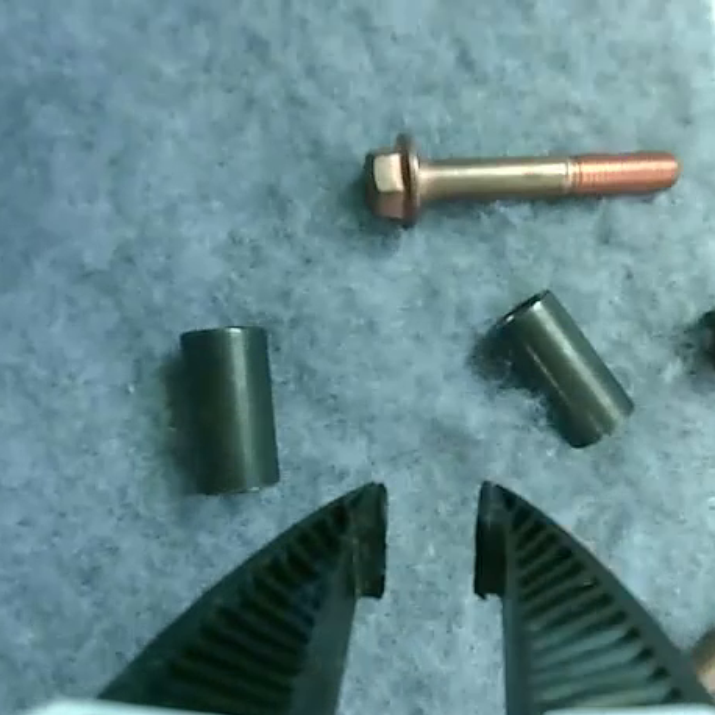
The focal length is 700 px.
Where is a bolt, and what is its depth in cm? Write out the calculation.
Location: (523, 175)
Endpoints: (366, 177), (623, 193)
Size in pixels = √((623 - 366)² + (193 - 177)²) = 257 px
Physical size ≈ 6.2 cm
Distance = focal length · physical size / size in pixels = 700 · 6.2 / 257 = 16.9 cm
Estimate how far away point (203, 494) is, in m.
0.155
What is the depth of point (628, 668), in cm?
8.5
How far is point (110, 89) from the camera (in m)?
0.153
